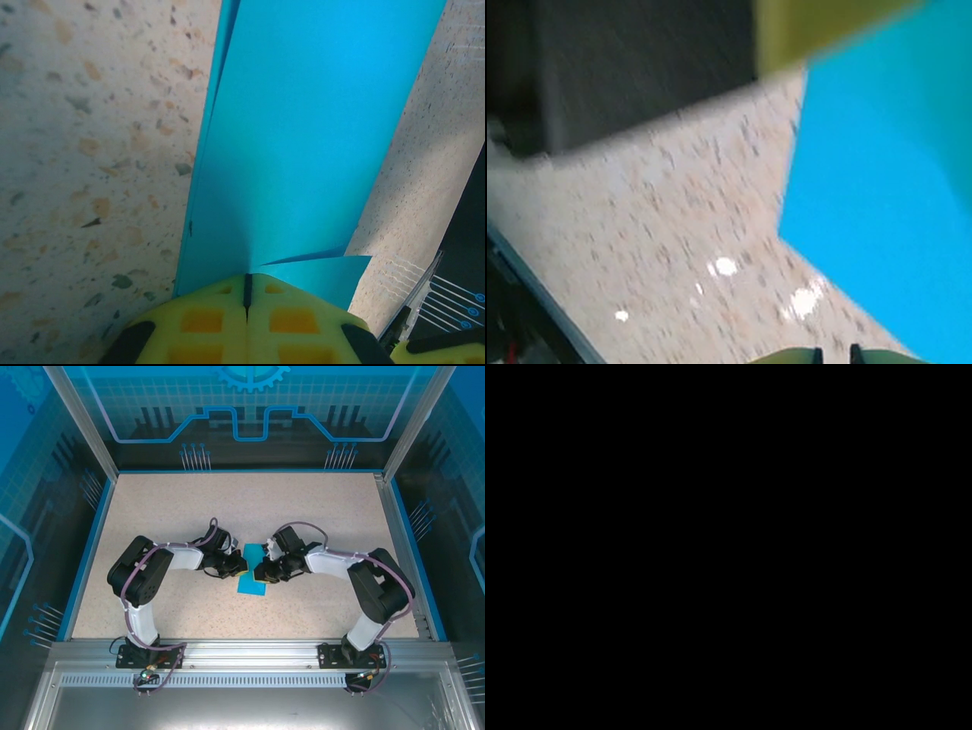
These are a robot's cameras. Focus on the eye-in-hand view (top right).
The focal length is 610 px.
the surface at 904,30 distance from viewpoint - 4.5 inches
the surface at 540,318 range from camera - 15.5 inches
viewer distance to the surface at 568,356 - 14.7 inches
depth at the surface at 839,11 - 3.5 inches
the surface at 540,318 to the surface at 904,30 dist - 13.2 inches
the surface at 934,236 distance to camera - 4.9 inches
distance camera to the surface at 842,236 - 5.8 inches
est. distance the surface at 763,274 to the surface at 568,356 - 9.0 inches
